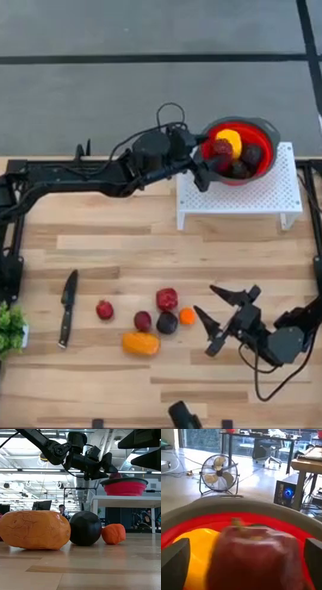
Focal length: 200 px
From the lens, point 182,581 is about 9 cm away.
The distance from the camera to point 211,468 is 290 cm.
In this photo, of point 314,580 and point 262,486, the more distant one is point 262,486.
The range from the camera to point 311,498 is 255 cm.
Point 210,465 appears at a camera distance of 290 cm.
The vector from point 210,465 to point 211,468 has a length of 5 cm.
